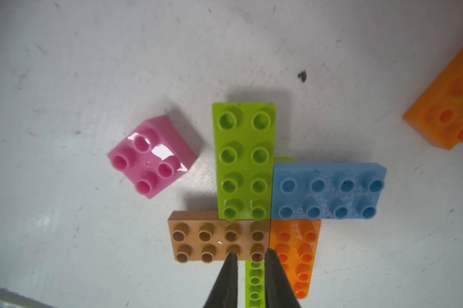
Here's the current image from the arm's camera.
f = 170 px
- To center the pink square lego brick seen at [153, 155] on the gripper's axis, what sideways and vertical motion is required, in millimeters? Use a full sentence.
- Aligning the claw with the pink square lego brick seen at [153, 155] in gripper coordinates takes 46 mm left and 48 mm up.
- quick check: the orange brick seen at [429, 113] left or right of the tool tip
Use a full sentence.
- Compared with the jaws, the orange brick seen at [429, 113] is off to the right.
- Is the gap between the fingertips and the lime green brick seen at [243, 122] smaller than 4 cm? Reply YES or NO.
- NO.
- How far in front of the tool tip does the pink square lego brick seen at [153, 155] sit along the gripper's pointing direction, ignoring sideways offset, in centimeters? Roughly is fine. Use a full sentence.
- The fingertips would draw level with the pink square lego brick seen at [153, 155] after a forward move of 2 cm.
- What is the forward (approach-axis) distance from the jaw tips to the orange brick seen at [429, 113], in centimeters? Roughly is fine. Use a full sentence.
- The approach depth from the fingertips to the orange brick seen at [429, 113] is about 3 cm.
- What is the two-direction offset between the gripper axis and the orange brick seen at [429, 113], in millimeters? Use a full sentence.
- Aligning the claw with the orange brick seen at [429, 113] in the end effector's frame takes 104 mm right and 66 mm up.
